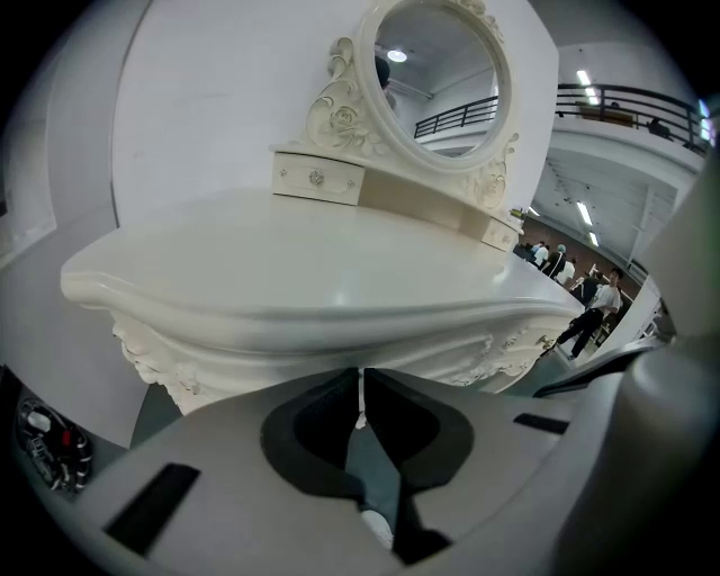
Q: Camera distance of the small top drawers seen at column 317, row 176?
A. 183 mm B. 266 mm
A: B
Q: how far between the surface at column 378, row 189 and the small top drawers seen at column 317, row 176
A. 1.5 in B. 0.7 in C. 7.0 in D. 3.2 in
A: C
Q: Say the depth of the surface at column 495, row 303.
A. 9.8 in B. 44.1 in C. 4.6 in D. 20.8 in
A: C
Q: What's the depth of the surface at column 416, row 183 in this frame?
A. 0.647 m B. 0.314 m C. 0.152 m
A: B
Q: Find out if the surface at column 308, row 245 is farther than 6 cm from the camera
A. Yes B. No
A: A
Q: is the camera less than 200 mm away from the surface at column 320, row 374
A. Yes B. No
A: A
